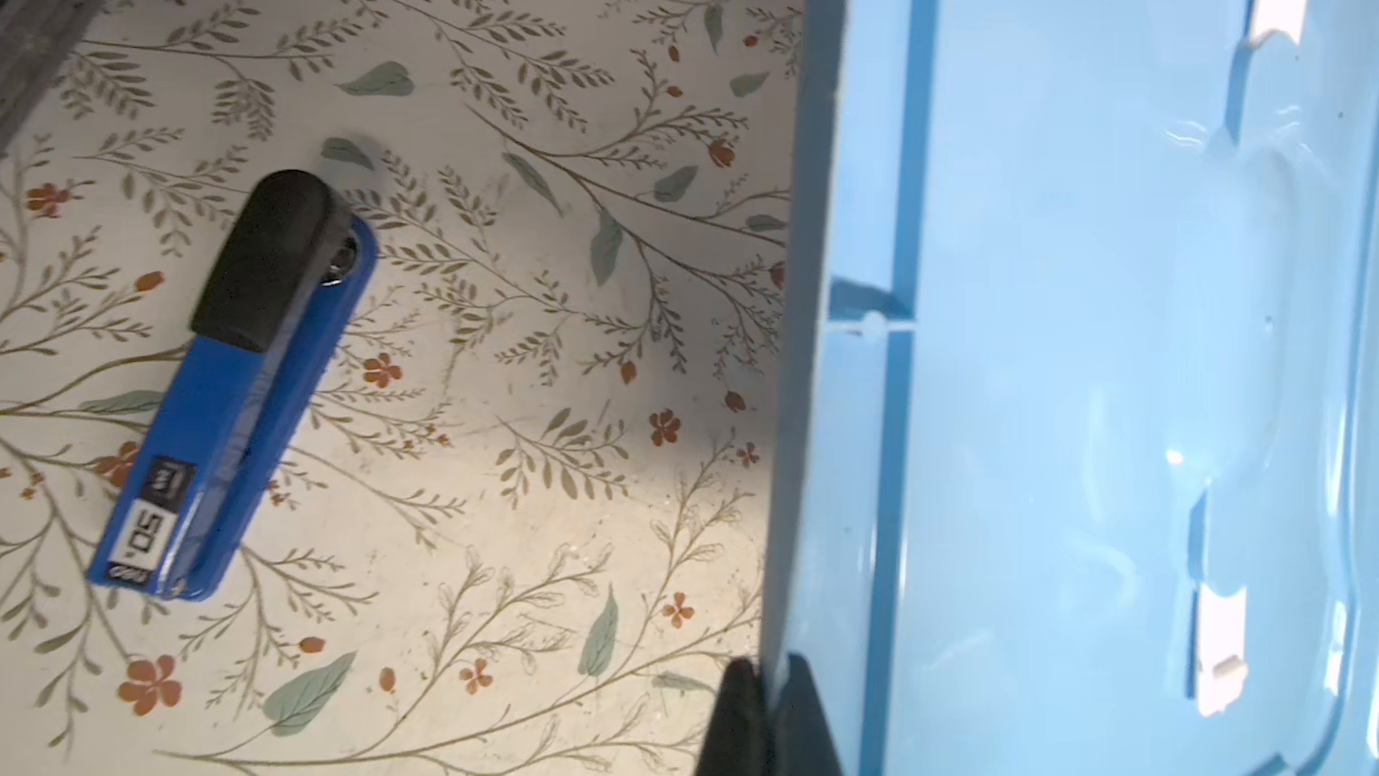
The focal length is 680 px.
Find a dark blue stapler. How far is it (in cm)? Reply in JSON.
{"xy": [297, 254], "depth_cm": 24.7}
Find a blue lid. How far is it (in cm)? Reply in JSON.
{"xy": [1144, 250], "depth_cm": 12.6}
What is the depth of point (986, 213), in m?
0.11
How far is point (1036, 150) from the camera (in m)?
0.11
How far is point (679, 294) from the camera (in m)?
0.35
